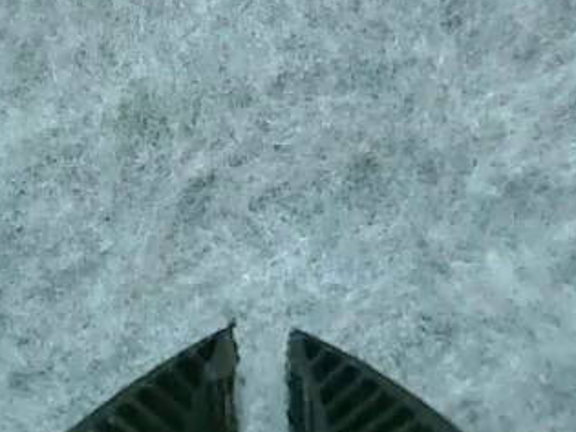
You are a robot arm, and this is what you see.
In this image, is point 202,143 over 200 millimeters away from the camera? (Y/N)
N
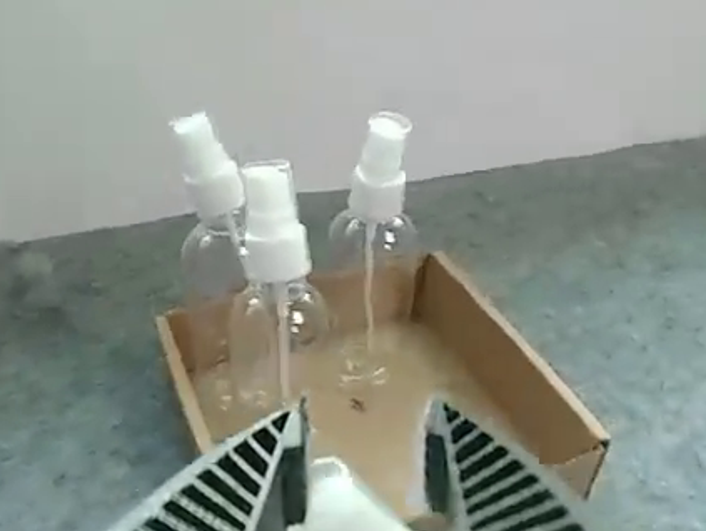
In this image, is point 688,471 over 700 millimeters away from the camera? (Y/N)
N
